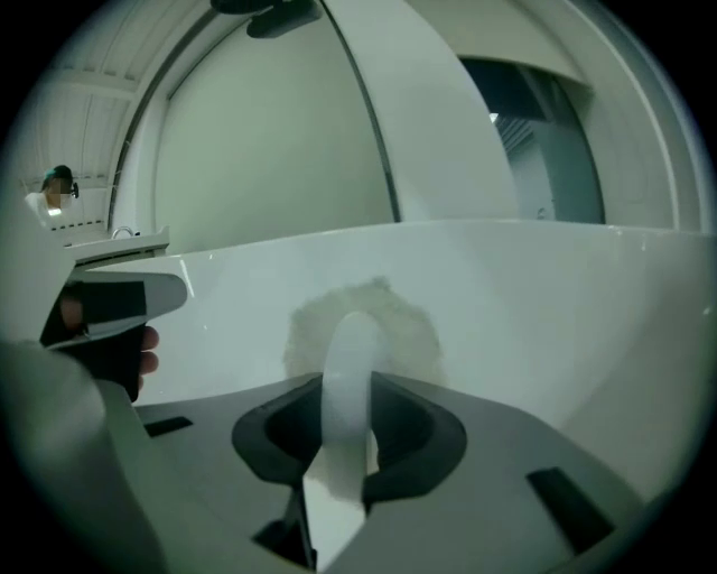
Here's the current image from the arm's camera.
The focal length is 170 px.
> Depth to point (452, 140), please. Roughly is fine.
Roughly 23 centimeters
